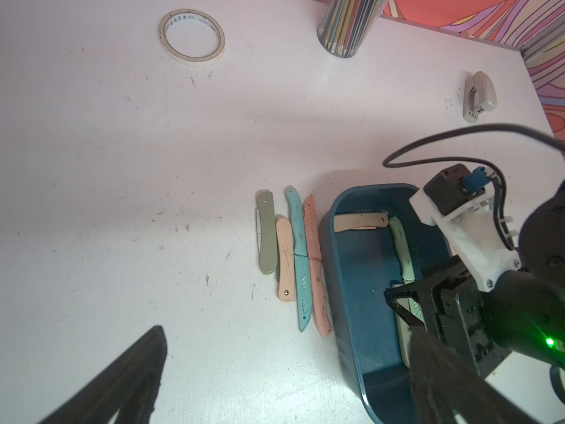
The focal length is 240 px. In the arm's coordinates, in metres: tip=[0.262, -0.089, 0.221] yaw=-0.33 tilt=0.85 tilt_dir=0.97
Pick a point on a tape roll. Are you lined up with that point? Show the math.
Tape roll: at (177, 16)
Where the gripper would land if lowered vertically: (230, 309)
Offset right in the image ≈ -0.105 m
Offset up in the image ≈ 0.380 m
Image right, in the arm's axes = (cos(yaw), sin(yaw)) = (cos(-0.33), sin(-0.33)) = (0.946, -0.324)
Image up, in the arm's axes = (-sin(yaw), cos(yaw)) = (0.324, 0.946)
Move = offset right · image right + offset up · image up = -0.105 · (0.946, -0.324) + 0.380 · (0.324, 0.946) = (0.024, 0.393) m
Target = tip + move = (0.262, -0.089) + (0.024, 0.393) = (0.286, 0.304) m
Distance to move = √(0.024² + 0.393²) = 0.394 m
Lined up (within 0.02 m)? 0.394 ≥ 0.02, so no
